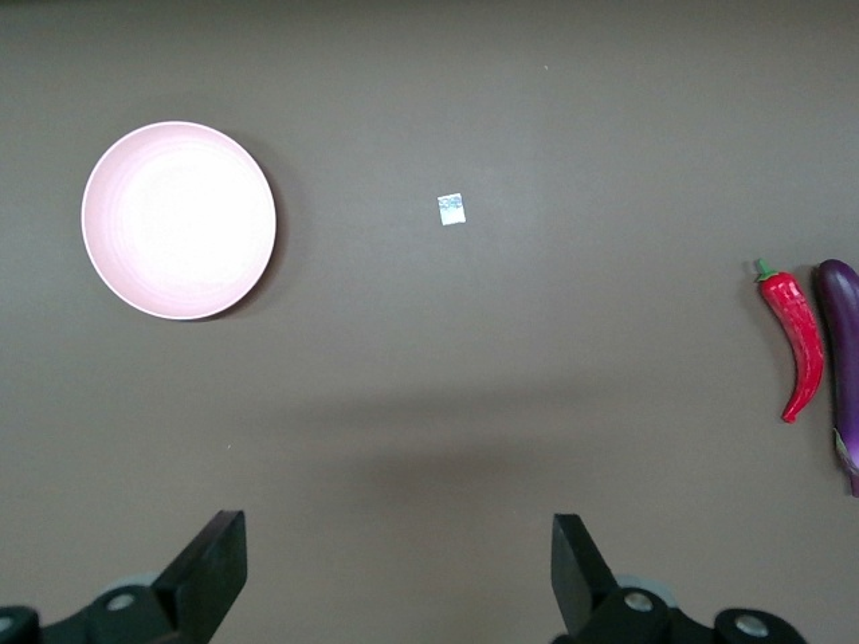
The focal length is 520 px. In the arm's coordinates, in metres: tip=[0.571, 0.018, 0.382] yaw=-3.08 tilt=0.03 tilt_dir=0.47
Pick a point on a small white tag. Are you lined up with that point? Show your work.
Small white tag: at (451, 209)
Where the gripper would land: (434, 349)
Gap right in the image ~ 0.021 m
Gap up in the image ~ 0.146 m
Image right, in the arm's axes = (cos(yaw), sin(yaw)) = (cos(-3.08), sin(-3.08)) = (-0.998, -0.062)
Image up, in the arm's axes = (-sin(yaw), cos(yaw)) = (0.062, -0.998)
Move = gap right * image right + gap up * image up = 0.021 * (-0.998, -0.062) + 0.146 * (0.062, -0.998) = (-0.012, -0.147) m
New position = tip + move = (0.571, 0.018) + (-0.012, -0.147) = (0.559, -0.129) m
Distance to move = sqrt((-0.012)**2 + (-0.147)**2) = 0.147 m
Lined up (within 0.02 m)? 0.147 >= 0.02, so no
